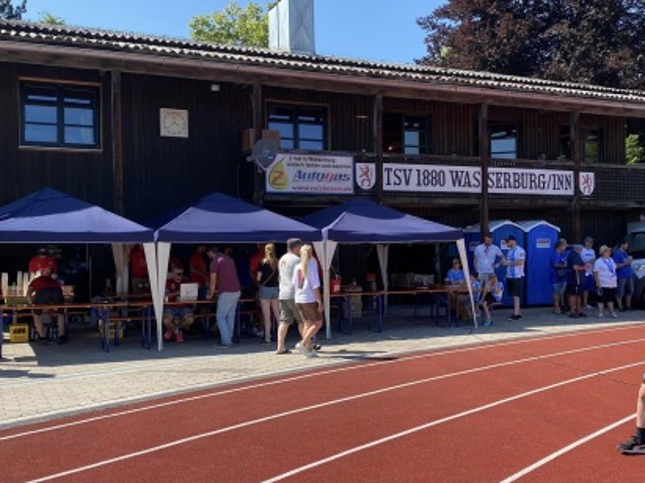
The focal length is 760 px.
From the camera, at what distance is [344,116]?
20.2 metres

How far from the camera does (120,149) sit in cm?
1600

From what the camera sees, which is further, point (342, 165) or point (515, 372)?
point (342, 165)

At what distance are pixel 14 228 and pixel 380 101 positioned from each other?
382 inches

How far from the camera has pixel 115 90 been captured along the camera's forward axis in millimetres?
15655

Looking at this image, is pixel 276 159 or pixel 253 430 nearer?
pixel 253 430

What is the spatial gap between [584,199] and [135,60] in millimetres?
13285

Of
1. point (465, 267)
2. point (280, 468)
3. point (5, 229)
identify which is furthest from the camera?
point (465, 267)

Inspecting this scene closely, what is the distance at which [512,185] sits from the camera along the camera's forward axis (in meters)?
20.6

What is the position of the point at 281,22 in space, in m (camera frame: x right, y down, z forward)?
(-1.27, -6.76, 23.64)

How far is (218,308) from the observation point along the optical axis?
13.4m

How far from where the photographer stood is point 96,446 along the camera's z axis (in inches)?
262

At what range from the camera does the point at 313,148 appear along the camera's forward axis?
19.8 metres

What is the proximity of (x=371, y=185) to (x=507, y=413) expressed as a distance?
11.2 meters

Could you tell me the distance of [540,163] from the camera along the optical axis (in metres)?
21.1

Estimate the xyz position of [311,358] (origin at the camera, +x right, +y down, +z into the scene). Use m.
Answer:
(-0.17, 1.82, 11.77)

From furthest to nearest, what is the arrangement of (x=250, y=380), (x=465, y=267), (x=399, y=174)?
(x=399, y=174), (x=465, y=267), (x=250, y=380)

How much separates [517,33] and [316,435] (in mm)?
30075

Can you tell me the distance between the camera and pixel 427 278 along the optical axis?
18187 mm

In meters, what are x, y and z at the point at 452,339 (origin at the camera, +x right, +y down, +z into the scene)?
(2.40, 1.81, 14.02)

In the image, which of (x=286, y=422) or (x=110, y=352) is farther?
(x=110, y=352)

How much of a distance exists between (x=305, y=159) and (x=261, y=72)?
2298mm

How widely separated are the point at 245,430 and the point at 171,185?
36.1ft
